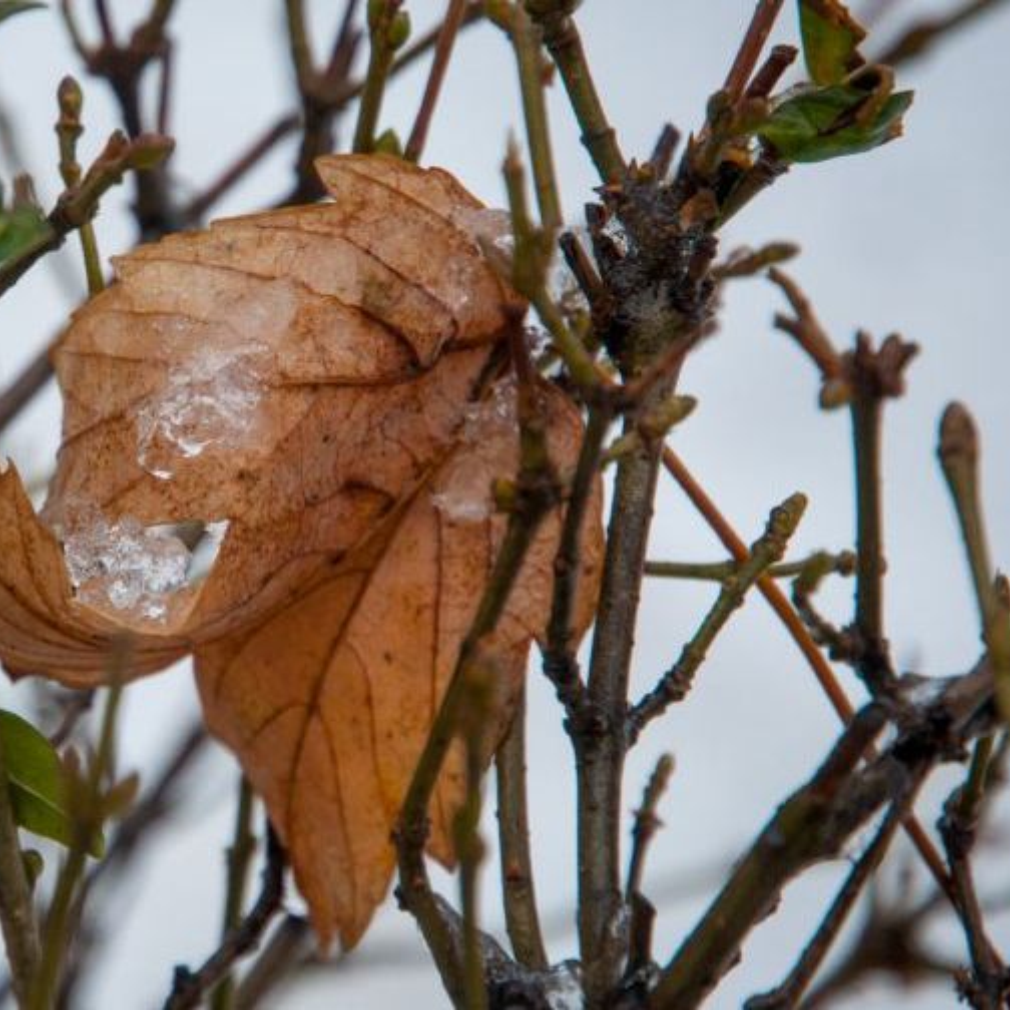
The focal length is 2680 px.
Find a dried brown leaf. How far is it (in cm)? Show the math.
Pixel: (299, 487)
Edges: (317, 926), (323, 163)
Apparent size = √((323 − 317)² + (926 − 163)²) = 763 px
Physical size ≈ 6.2 cm
Distance from the camera = focal length × physical size / apparent size = 2680 × 6.2 / 763 = 21.8 cm
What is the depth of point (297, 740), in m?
0.225
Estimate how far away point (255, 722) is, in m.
0.227
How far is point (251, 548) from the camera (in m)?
0.214
